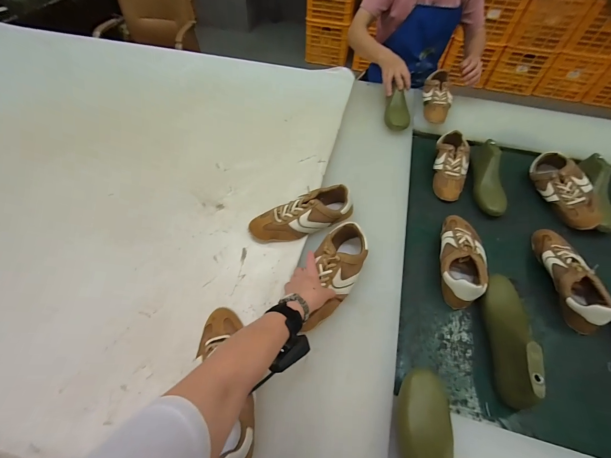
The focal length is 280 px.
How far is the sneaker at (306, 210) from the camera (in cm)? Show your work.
Opposite edges: (252, 236), (349, 197)
True size across the line of sight ≈ 25.3 cm
Apparent size = √((349 - 252)² + (236 - 197)²) = 105 px
Distance = focal length × true size / apparent size = 280 × 25.3 / 105 = 67.5 cm
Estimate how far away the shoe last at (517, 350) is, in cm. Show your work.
Opposite edges: (499, 274), (523, 409)
True size across the line of sight ≈ 27.2 cm
Apparent size = √((523 - 499)² + (409 - 274)²) = 137 px
Distance = focal length × true size / apparent size = 280 × 27.2 / 137 = 55.6 cm
